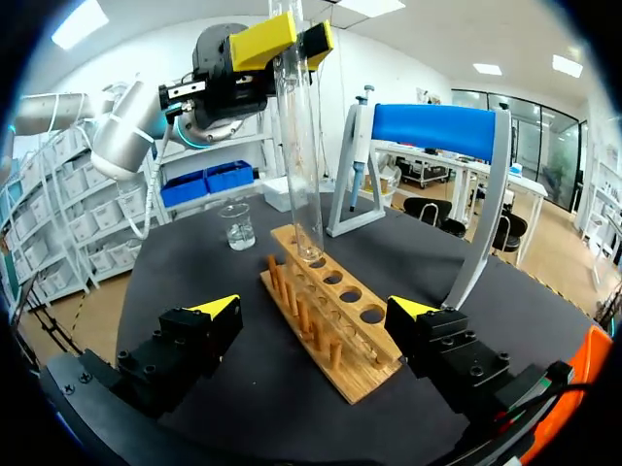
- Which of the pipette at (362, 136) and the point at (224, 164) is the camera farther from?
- The point at (224, 164).
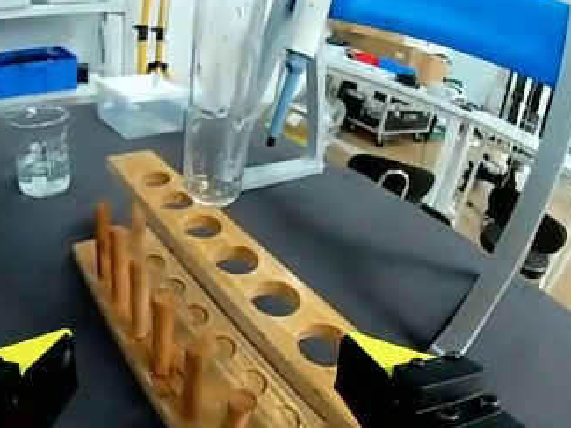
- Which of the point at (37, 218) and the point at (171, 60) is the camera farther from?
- The point at (171, 60).
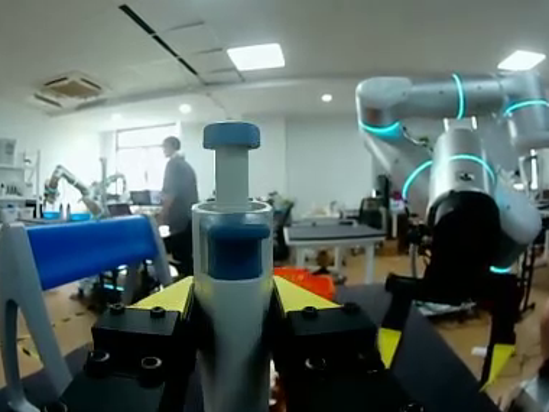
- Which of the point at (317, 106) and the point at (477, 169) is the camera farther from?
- The point at (317, 106).
